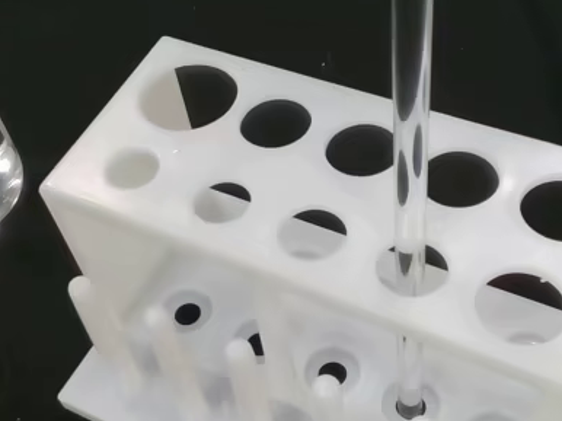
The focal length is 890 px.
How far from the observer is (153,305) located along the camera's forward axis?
327mm

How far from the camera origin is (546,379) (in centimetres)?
20.4

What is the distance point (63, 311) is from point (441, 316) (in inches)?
6.73

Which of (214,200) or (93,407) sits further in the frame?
(93,407)

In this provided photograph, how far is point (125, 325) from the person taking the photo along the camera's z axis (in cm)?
31.7

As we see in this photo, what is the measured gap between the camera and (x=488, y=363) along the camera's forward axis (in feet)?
0.692

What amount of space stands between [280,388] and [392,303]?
8.0 cm

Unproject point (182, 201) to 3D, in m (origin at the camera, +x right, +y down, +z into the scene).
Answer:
(-0.028, -0.002, 0.250)

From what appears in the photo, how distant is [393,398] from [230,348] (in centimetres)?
8.0

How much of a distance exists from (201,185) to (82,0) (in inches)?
9.20

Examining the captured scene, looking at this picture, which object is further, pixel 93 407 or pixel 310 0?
pixel 310 0

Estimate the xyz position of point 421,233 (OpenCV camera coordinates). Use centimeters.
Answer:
(3.4, 0.6, 21.8)

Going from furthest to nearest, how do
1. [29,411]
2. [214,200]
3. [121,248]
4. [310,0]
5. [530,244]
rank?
[310,0] > [29,411] > [121,248] > [214,200] > [530,244]

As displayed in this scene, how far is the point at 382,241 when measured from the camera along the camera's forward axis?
234 millimetres

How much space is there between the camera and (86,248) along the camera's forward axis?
0.916ft

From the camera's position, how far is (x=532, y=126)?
36.8cm

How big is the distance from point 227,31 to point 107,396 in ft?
0.635

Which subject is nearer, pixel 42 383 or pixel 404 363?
pixel 404 363

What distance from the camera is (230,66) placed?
0.282 m

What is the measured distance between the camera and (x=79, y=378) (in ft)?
1.030

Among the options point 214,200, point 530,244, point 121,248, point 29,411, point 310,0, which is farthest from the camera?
point 310,0

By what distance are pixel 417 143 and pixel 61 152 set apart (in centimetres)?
22.7

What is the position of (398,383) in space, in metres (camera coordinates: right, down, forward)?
(0.039, 0.057, 0.294)
